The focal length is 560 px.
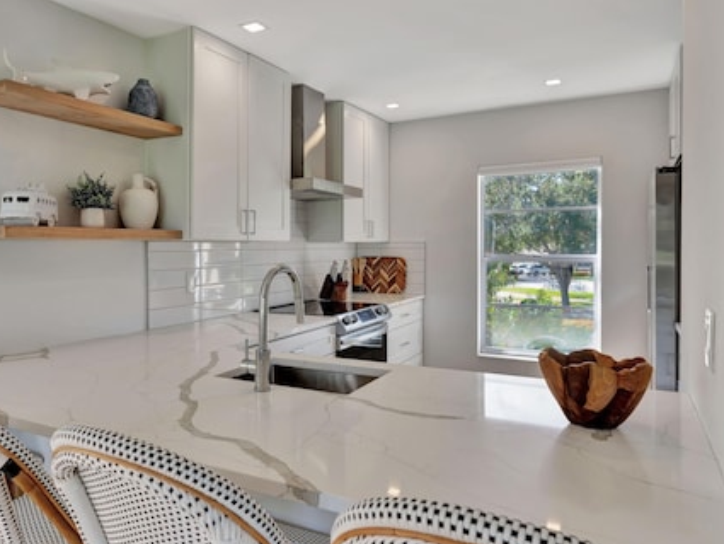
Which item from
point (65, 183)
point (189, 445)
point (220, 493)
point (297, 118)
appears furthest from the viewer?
point (297, 118)

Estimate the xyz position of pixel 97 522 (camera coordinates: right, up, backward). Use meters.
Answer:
(-0.43, -0.41, -0.87)

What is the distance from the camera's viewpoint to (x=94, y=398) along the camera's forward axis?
1498mm

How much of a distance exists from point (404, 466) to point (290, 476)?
22 centimetres

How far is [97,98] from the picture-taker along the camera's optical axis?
232cm

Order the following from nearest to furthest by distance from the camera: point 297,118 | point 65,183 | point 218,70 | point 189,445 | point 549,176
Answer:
point 189,445, point 65,183, point 218,70, point 297,118, point 549,176

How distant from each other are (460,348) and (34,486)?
381cm

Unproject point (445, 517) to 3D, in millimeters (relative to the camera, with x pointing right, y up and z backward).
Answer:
(76, -229, -538)

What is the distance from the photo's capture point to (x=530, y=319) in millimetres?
4414

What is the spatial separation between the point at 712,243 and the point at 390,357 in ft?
9.77

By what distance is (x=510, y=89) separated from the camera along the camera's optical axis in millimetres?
3823

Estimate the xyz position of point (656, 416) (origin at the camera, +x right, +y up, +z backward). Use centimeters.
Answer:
(70, -35, -143)

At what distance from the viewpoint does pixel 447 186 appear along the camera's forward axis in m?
4.58

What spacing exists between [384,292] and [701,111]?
139 inches

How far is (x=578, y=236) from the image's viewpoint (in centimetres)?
423

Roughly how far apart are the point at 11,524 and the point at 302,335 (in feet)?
6.41

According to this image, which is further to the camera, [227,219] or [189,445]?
[227,219]

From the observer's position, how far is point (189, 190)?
261 centimetres

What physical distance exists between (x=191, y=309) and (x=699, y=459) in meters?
2.45

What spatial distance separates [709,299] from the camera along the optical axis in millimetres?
1194

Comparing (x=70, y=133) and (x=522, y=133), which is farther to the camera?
(x=522, y=133)

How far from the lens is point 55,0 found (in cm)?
223

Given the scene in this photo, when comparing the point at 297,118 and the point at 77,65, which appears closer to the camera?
the point at 77,65
